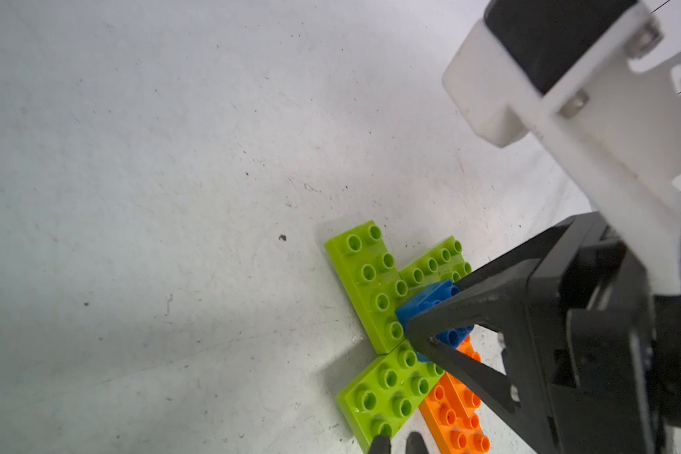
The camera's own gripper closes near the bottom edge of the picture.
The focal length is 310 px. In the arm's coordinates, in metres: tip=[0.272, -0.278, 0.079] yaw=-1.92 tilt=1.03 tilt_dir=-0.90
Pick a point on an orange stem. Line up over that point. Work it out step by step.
Orange stem: pixel (454, 432)
Going straight down, the gripper lands at: (294, 428)
Gap right in the image ≈ 0.096 m
Gap up in the image ≈ -0.007 m
Image right, in the arm's axes = (cos(yaw), sin(yaw)) = (cos(-1.92), sin(-1.92)) = (-0.342, -0.940)
Image up, in the arm's axes = (-sin(yaw), cos(yaw)) = (0.940, -0.342)
Move = gap right × image right + gap up × image up = 0.096 × (-0.342, -0.940) + (-0.007) × (0.940, -0.342) = (-0.039, -0.088) m
New position = tip + move = (0.272, -0.278) + (-0.039, -0.088) = (0.233, -0.366) m
Length of the move = √((-0.039)² + (-0.088)²) = 0.096 m
Lined up before moving (within 0.02 m)? 0.096 ≥ 0.02, so no
